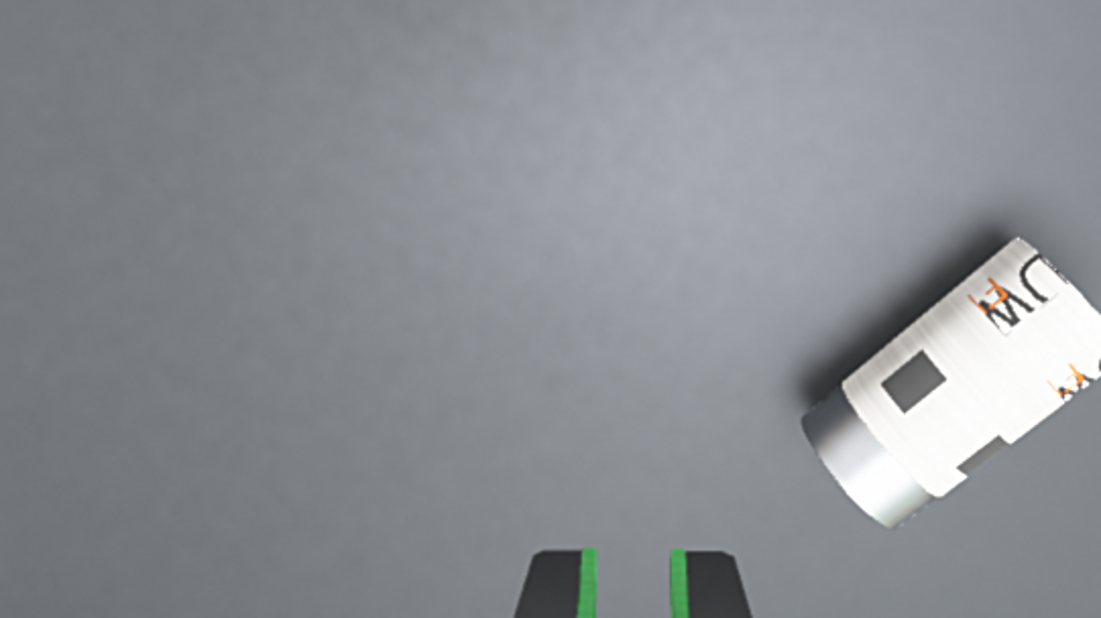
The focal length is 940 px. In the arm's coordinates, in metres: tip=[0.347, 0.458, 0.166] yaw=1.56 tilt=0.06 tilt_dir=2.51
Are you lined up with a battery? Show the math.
Battery: pixel (961, 385)
Going straight down, the gripper lands at: (619, 250)
Gap right in the image ≈ 0.068 m
Gap up in the image ≈ -0.018 m
Image right, in the arm's axes = (cos(yaw), sin(yaw)) = (cos(1.56), sin(1.56)) = (0.011, 1.000)
Image up, in the arm's axes = (-sin(yaw), cos(yaw)) = (-1.000, 0.011)
Move = gap right * image right + gap up * image up = 0.068 * (0.011, 1.000) + (-0.018) * (-1.000, 0.011) = (0.019, 0.068) m
New position = tip + move = (0.347, 0.458) + (0.019, 0.068) = (0.366, 0.526) m
Length of the move = sqrt(0.019^2 + 0.068^2) = 0.071 m
Lined up (within 0.02 m)? 0.071 >= 0.02, so no
